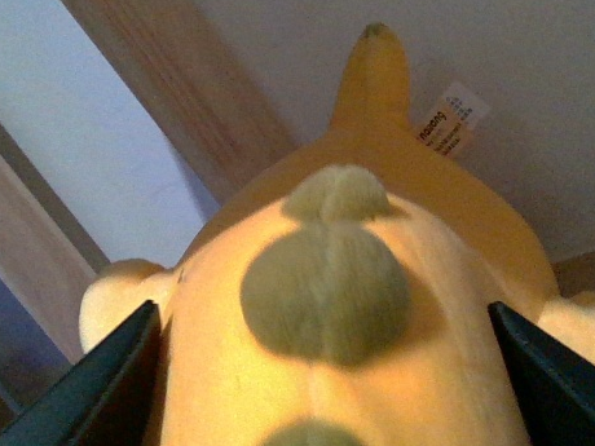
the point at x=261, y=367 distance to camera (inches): 2.8
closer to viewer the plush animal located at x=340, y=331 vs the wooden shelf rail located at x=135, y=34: plush animal
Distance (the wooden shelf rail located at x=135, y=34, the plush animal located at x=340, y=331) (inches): 9.8
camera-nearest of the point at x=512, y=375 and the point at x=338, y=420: point at x=338, y=420
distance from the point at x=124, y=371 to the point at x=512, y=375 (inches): 2.5
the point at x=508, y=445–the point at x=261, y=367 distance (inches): 1.4
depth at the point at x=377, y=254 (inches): 3.0
